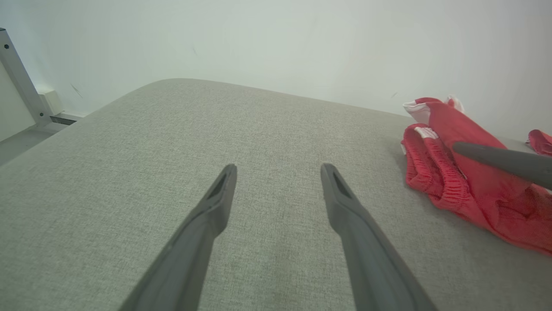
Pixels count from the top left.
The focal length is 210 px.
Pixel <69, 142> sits 25 cm from the camera.
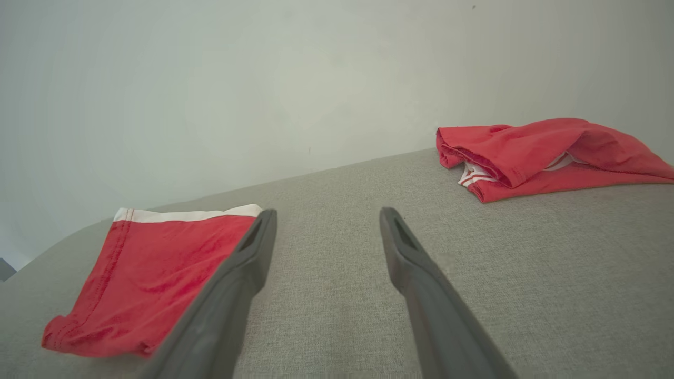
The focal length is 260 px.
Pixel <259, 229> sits 10 cm from the camera.
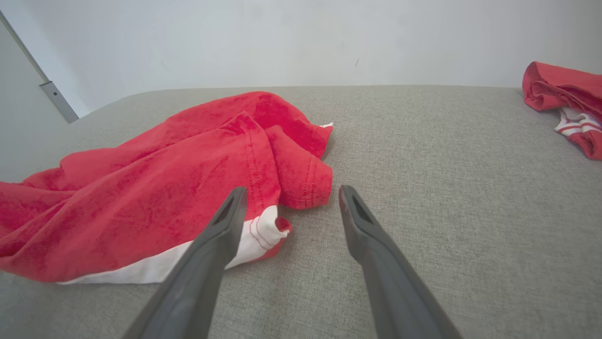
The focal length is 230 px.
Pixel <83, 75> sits 80 cm from the camera.
